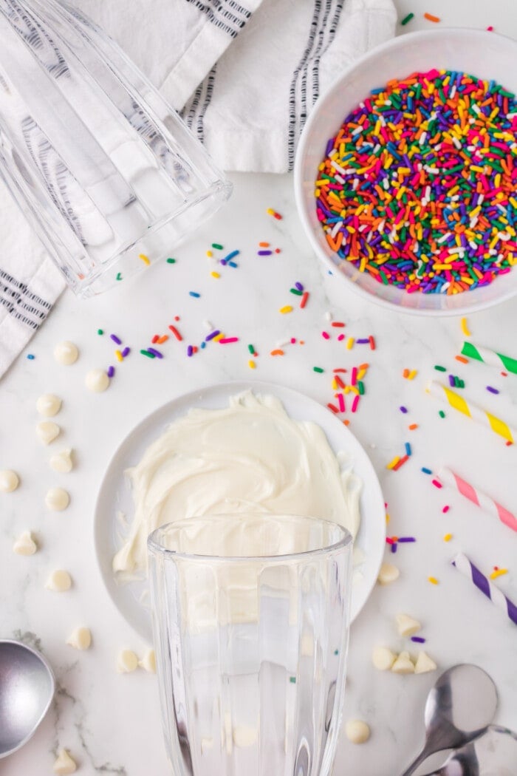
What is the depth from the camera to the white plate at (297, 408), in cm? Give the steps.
Opposite edges: (94, 512), (385, 512)
Actual size parallel to the image plane ≈ 14.8 cm
Size in the image = 385 - 94 = 291 px
Focal length ≈ 1130 px
Distance from the camera = focal length * actual size / size in the image = 1130 * 14.8 / 291 = 57.5 cm
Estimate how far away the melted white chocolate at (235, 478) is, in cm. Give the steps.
Opposite edges: (114, 556), (359, 512)
Actual size parallel to the image plane ≈ 12.6 cm
Size in the image = sqrt((359 - 114)^2 + (556 - 512)^2) = 249 px
Distance from the camera = focal length * actual size / size in the image = 1130 * 12.6 / 249 = 57.2 cm
